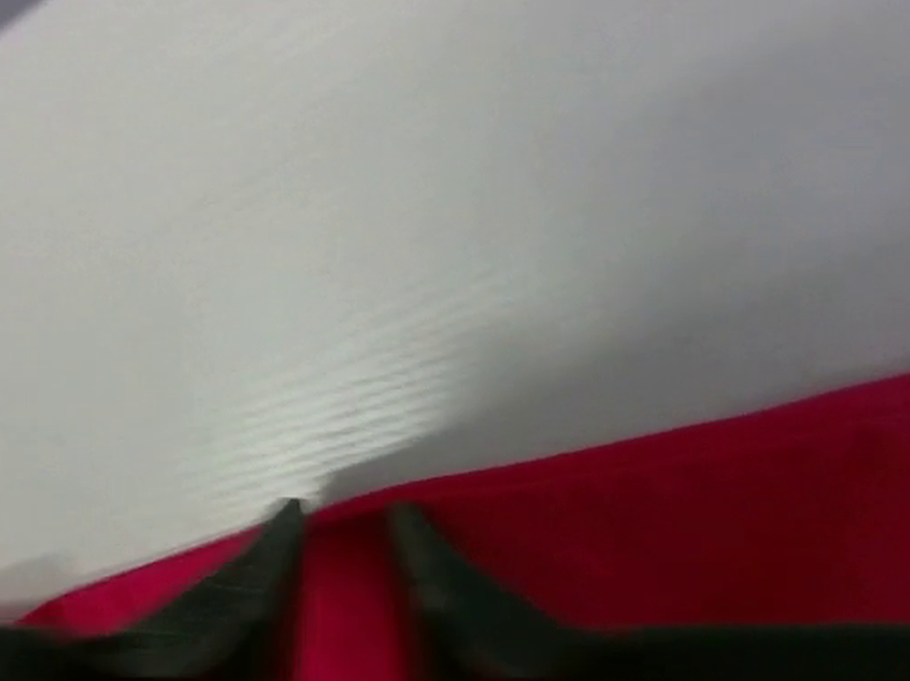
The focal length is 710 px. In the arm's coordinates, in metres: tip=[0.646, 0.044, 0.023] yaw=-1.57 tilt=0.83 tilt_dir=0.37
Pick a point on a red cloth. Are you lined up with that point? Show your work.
Red cloth: at (790, 512)
Where the gripper would land if it went straight down: (338, 504)
Error right in the image ≈ 0.083 m
Error up in the image ≈ 0.006 m
Image right, in the arm's axes = (cos(yaw), sin(yaw)) = (cos(-1.57), sin(-1.57)) = (0.001, -1.000)
Image up, in the arm's axes = (-sin(yaw), cos(yaw)) = (1.000, 0.001)
Move = error right × image right + error up × image up = 0.083 × (0.001, -1.000) + 0.006 × (1.000, 0.001) = (0.006, -0.083) m
New position = tip + move = (0.646, 0.044) + (0.006, -0.083) = (0.652, -0.039) m
Length of the move = √(0.006² + (-0.083)²) = 0.083 m
Lined up (within 0.02 m)? 0.083 ≥ 0.02, so no
